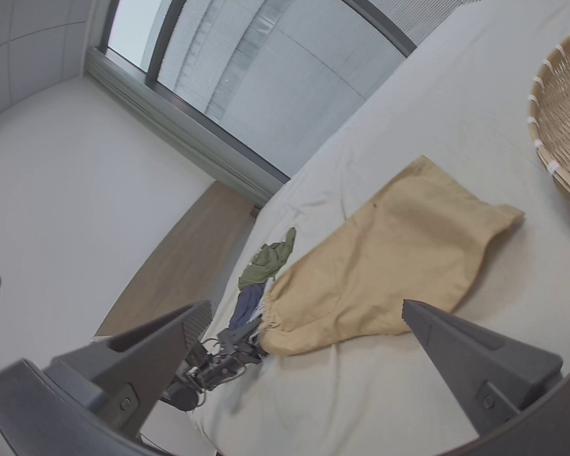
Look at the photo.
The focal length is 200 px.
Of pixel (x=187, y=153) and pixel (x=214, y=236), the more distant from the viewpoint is pixel (x=187, y=153).
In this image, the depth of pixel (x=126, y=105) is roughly one hundred forty-four centimetres.
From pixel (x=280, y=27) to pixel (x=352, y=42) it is fifty-two centimetres.
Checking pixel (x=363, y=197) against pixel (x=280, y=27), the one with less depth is pixel (x=363, y=197).
